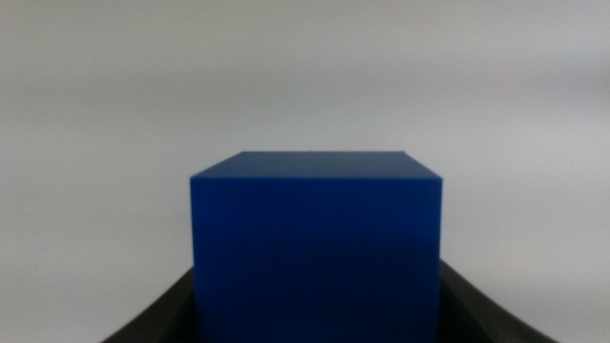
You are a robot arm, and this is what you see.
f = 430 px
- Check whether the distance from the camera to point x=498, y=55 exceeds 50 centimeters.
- no
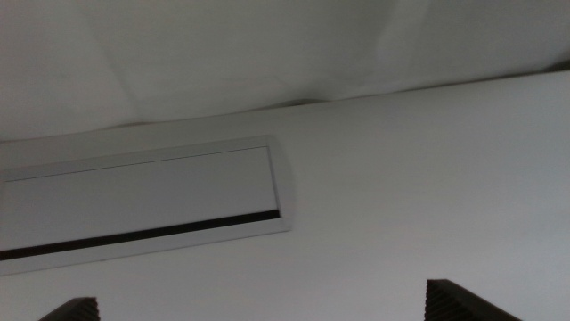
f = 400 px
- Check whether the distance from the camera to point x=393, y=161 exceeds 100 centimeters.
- no
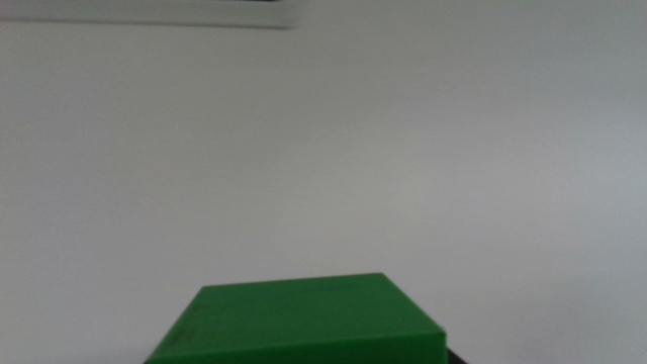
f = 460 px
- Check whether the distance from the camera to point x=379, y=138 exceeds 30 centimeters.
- no
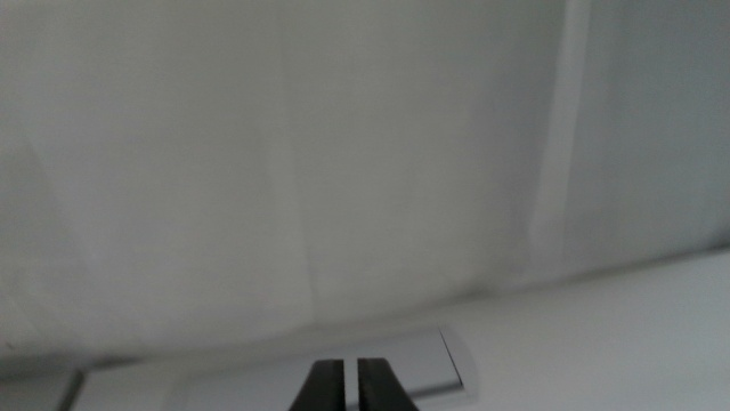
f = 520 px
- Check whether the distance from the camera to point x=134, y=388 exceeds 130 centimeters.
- no
